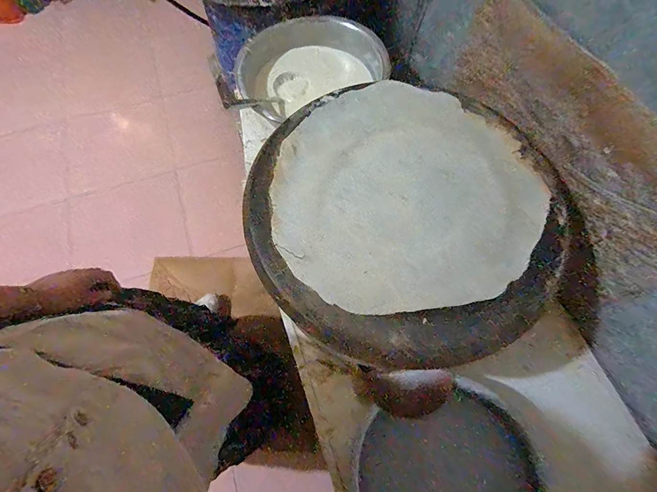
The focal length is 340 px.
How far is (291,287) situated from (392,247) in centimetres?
17.1

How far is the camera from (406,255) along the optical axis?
534 mm

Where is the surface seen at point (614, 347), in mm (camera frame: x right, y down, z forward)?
(563, 200, 676)

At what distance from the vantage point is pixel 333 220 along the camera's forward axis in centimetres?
56.1

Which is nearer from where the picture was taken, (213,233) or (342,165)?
(342,165)

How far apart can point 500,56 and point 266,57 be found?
602mm

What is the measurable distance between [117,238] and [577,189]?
5.194 feet

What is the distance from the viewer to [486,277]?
0.492 meters

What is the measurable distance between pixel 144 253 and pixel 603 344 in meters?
1.549

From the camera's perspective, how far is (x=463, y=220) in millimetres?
554

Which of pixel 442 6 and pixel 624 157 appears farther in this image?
pixel 442 6

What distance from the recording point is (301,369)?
71.2cm

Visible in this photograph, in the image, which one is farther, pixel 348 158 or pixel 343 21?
pixel 343 21

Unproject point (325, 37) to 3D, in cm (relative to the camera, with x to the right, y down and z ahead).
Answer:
(-0.9, -58.7, 96.2)

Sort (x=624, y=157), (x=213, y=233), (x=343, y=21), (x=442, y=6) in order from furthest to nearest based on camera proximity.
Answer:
1. (x=213, y=233)
2. (x=343, y=21)
3. (x=442, y=6)
4. (x=624, y=157)

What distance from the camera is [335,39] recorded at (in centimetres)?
96.5

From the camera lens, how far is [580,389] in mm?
673

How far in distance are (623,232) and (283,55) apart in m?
0.897

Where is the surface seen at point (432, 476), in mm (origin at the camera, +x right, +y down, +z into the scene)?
(188, 418, 621)

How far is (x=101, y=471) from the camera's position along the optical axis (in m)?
0.268

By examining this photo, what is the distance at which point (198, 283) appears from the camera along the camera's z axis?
132.0cm

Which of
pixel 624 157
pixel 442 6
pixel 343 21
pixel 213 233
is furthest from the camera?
pixel 213 233

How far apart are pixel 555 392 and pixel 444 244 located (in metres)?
0.453
